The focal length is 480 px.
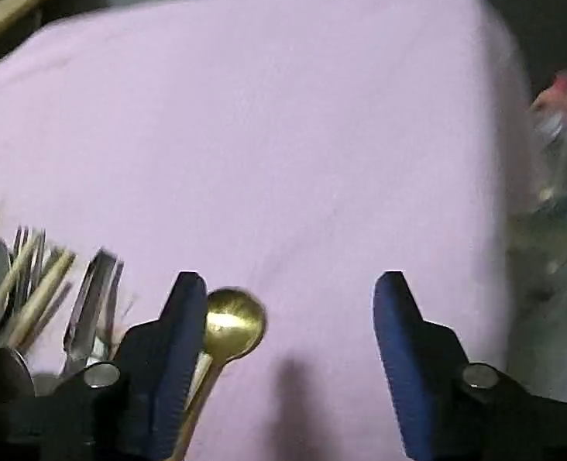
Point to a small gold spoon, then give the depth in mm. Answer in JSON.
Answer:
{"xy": [236, 316], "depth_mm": 173}

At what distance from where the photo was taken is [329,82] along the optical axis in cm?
25.3

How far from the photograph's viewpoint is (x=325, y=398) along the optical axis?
14.7cm

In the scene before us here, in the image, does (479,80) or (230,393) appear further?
(479,80)

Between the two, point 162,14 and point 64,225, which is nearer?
point 64,225

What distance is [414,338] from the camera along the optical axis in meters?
0.10

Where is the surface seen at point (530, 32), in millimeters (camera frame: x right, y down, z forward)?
(560, -427, 900)

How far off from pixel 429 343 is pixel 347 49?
0.22 meters

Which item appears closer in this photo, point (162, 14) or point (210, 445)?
point (210, 445)

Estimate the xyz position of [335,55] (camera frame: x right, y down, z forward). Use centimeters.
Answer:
(3.1, -10.3, 26.8)

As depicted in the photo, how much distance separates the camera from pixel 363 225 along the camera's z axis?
18.8 centimetres

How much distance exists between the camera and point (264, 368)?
0.16 metres

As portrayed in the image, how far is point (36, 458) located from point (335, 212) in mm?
149

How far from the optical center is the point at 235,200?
212mm

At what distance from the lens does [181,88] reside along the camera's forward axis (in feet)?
0.92

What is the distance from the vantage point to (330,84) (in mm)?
251

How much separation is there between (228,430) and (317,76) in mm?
193

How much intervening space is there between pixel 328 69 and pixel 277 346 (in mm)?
166
